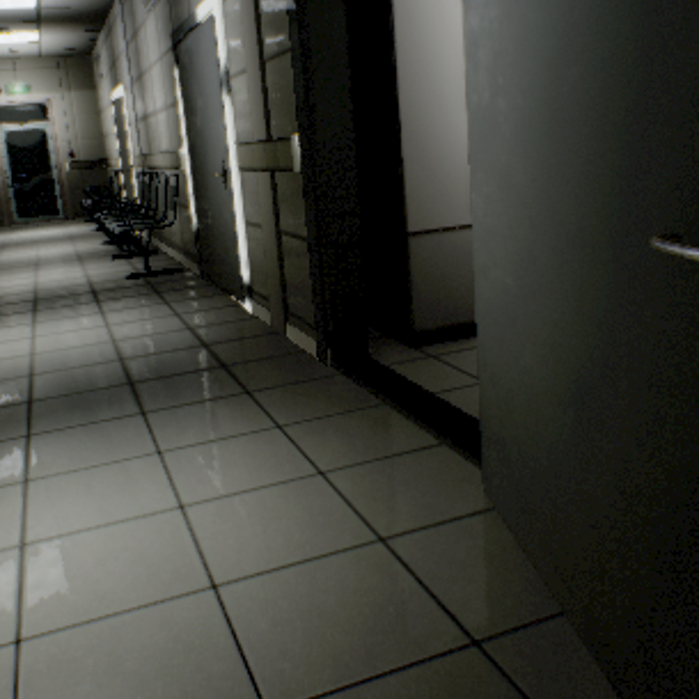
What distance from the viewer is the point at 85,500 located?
2.56 meters

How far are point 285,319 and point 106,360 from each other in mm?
1082

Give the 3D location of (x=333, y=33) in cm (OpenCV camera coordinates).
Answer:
(-8, -152, 339)

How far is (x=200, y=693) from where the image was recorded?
165cm

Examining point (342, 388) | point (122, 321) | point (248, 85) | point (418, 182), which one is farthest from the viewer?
point (122, 321)

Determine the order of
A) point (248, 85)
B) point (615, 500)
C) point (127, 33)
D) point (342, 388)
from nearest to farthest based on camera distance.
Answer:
point (615, 500) → point (342, 388) → point (248, 85) → point (127, 33)

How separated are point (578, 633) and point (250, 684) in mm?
733

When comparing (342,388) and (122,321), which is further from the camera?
(122,321)

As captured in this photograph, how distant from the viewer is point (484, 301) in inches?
83.5

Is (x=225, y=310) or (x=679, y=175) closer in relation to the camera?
(x=679, y=175)

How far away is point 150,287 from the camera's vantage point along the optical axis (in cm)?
648

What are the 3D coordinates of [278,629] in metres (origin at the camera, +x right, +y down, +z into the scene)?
(-0.18, 0.67, 1.85)

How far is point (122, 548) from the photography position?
224cm

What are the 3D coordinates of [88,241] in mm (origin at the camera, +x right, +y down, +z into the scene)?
(-3876, -1615, 10524)

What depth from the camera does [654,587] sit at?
1.33 meters

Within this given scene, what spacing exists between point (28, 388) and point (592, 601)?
317cm

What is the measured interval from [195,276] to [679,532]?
6.10 meters

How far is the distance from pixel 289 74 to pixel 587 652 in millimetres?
2986

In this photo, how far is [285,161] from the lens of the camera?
3.85 m

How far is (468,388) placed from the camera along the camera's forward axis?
339 centimetres

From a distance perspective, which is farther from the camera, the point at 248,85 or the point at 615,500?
the point at 248,85

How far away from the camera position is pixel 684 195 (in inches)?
41.9

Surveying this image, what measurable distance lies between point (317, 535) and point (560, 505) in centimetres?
81
